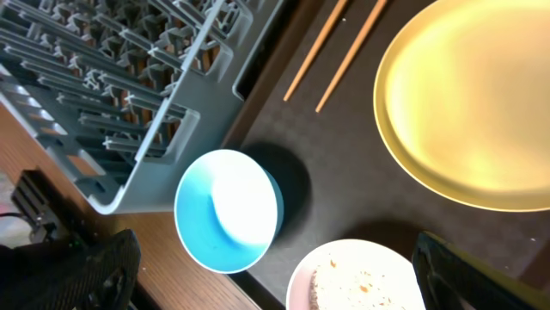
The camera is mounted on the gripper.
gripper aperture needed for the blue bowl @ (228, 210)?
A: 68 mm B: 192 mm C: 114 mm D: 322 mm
C
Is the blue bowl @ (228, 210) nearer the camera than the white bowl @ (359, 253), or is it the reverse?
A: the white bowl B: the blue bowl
A
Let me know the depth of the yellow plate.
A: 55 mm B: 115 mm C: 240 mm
C
